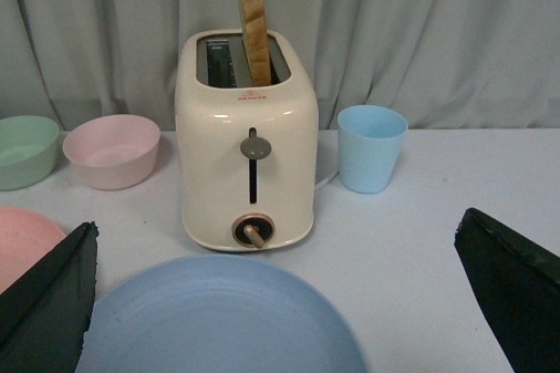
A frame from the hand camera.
I'm about to grab the light blue cup at pixel x=370, y=147. How wide is it? Measure in millimeters.
65

Looking at this picture, how long is the light blue cup at pixel x=370, y=147? Measure in millimeters.
101

Looking at this photo, what's the depth of the blue plate at pixel x=218, y=325? Measure in millimeters.
358

Roughly how far is the light blue cup at pixel x=370, y=147 from the blue plate at pixel x=218, y=325 in the actual scene? Measure in millimeters.
238

